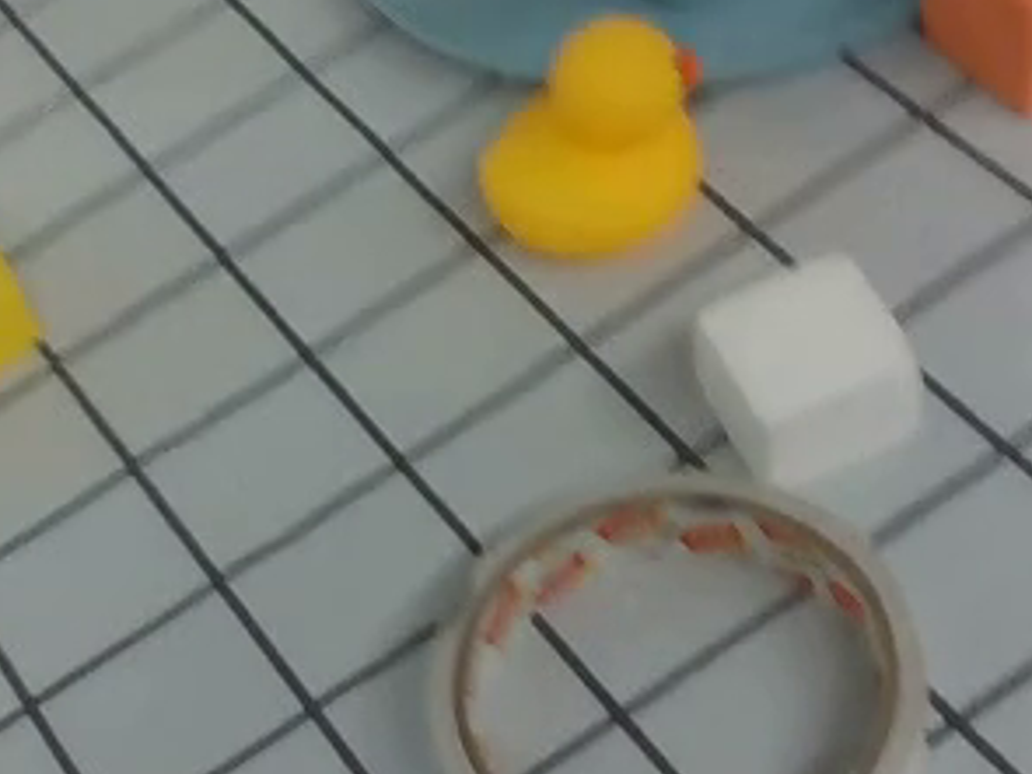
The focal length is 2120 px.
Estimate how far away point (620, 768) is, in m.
0.41
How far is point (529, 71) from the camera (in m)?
0.52
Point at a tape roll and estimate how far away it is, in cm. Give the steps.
Position in the image: (729, 520)
Edges: (435, 739), (920, 672)
Apparent size = √((920 - 435)² + (739 - 672)²) = 490 px
Actual size ≈ 9.0 cm
Distance from the camera = focal length · actual size / apparent size = 2120 · 9.0 / 490 = 38.9 cm
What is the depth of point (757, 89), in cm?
50.6
